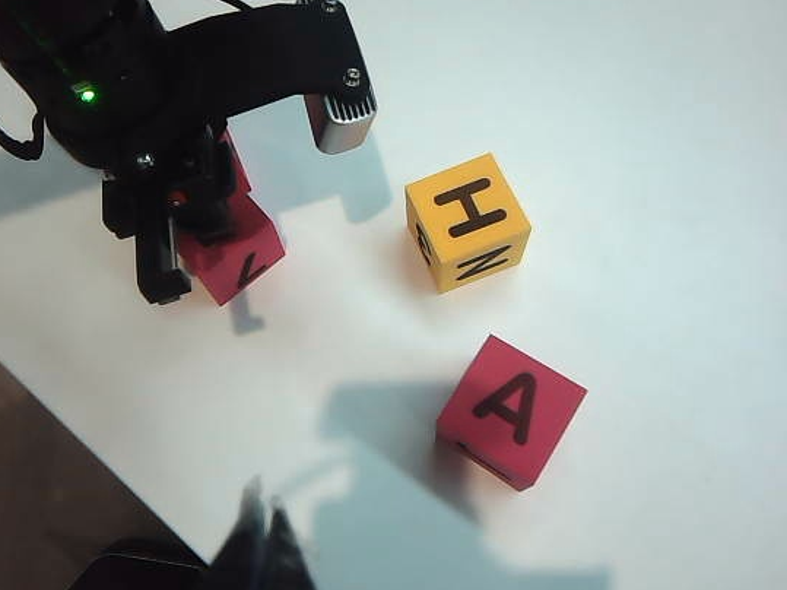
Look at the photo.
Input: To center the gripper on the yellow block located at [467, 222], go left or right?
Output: right
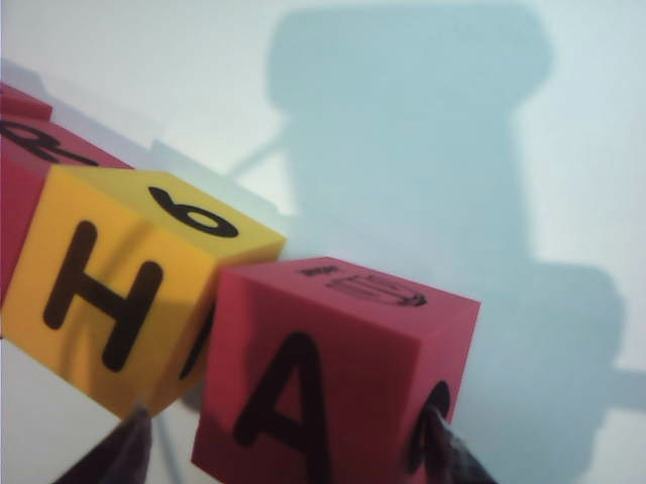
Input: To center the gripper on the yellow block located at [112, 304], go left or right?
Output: left
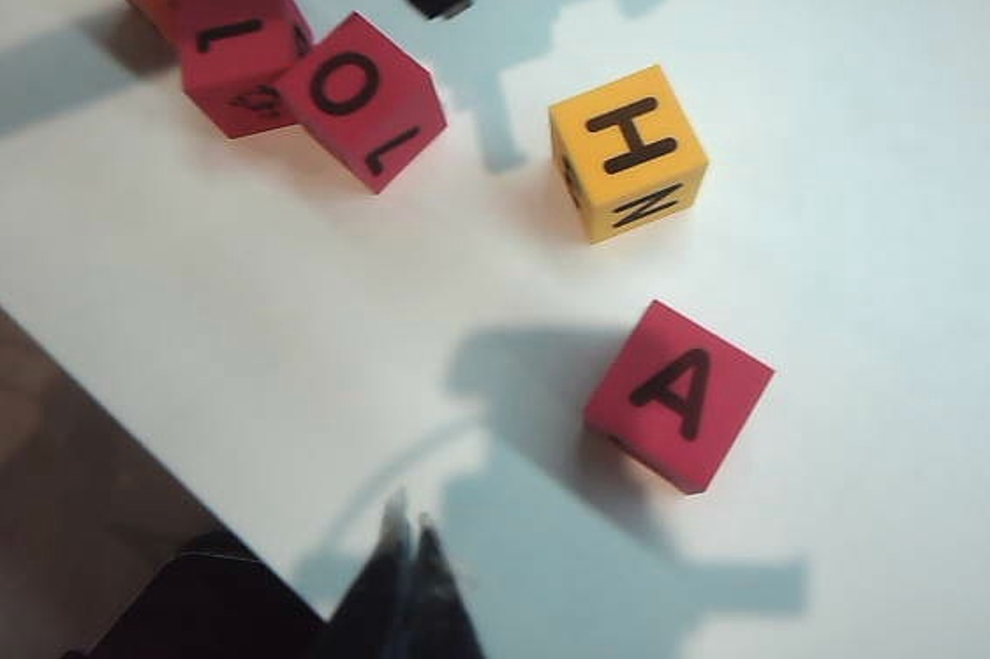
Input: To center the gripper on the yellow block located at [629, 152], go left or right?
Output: right
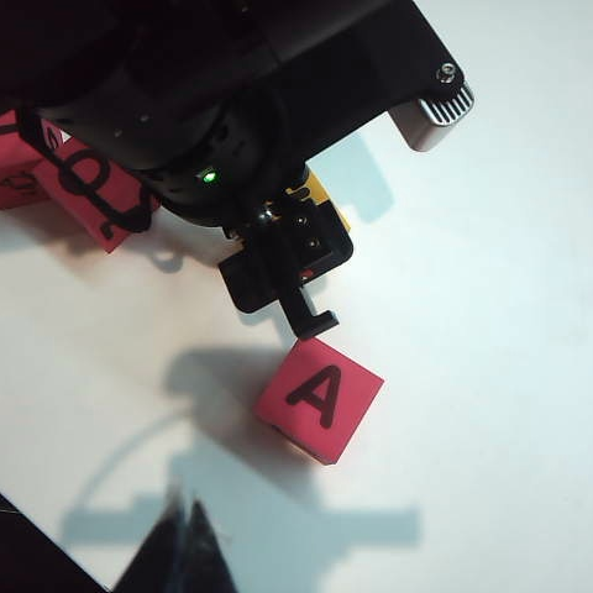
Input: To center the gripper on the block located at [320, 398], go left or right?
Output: right
